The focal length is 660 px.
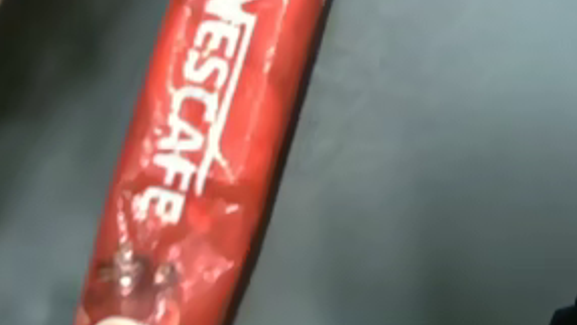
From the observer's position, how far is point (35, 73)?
12.6 centimetres

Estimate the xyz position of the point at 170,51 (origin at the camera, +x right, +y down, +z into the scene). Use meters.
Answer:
(-0.021, -0.020, 0.113)

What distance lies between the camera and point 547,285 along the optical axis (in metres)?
0.12

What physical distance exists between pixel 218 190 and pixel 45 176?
0.04 meters

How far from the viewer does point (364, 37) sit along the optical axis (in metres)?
0.12

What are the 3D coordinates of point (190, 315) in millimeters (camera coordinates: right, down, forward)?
(-17, 27, 117)

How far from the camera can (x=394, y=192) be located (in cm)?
12.5

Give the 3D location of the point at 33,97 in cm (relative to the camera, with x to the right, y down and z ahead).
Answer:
(-5.1, -1.3, 12.7)

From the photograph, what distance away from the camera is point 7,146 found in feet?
0.42

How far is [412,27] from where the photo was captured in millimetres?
123

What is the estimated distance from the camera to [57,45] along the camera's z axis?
0.412ft

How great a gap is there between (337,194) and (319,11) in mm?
35

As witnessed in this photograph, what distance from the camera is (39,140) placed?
0.13m

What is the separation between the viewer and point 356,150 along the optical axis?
12.5 cm

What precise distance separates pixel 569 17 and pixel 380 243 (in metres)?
0.05

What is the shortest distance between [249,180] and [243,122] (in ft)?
0.03
